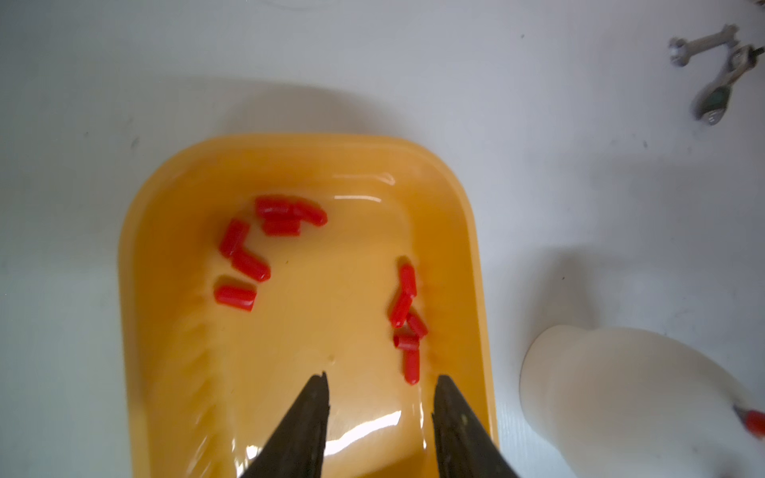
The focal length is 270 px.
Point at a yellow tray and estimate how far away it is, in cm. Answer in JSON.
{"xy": [221, 365], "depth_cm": 16.3}
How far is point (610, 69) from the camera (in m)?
0.29
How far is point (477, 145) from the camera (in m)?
0.23
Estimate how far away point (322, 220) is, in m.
0.18
